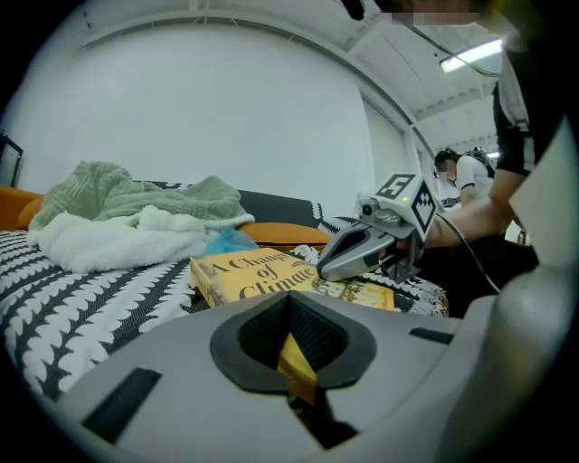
how far away is the spot at (256, 171) from the camera in this shot
In inches, please.
~27.1 inches.
Can you tell how far the spot at (205, 197) is from the camera in inches?
~16.2 inches.
What's the depth of the spot at (328, 141) in this frame in inches?
~34.5 inches.
I'd like the distance from the camera to the spot at (373, 161). In inches, please.
~43.1 inches.
Tell me the distance between the camera and the spot at (300, 108). In inches, please.
~31.1 inches.
distance camera the spot at (246, 171)
In inches, please.
~26.3 inches.
What's the camera depth reading for the spot at (167, 226) in inches?
~9.4 inches.
